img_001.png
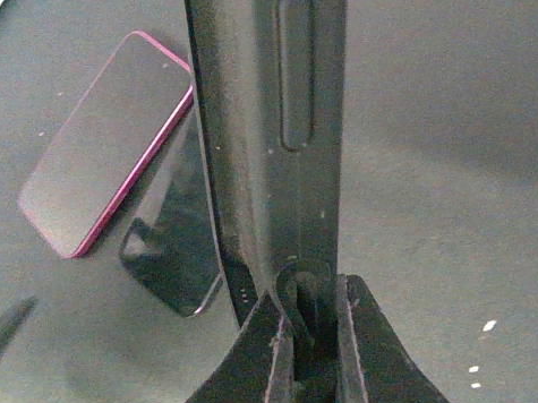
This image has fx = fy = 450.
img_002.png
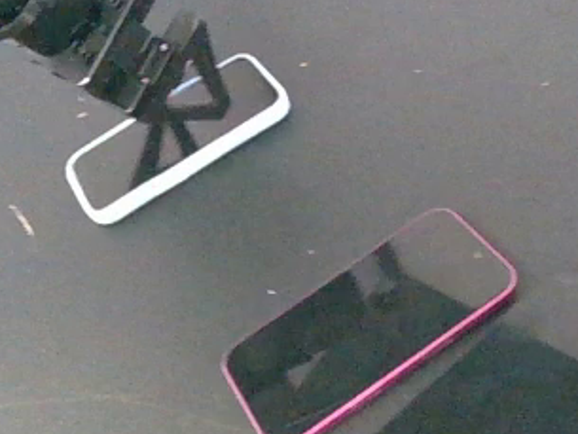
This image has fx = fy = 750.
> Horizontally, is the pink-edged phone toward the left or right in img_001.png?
Left
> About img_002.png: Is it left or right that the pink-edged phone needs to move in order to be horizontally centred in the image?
Left
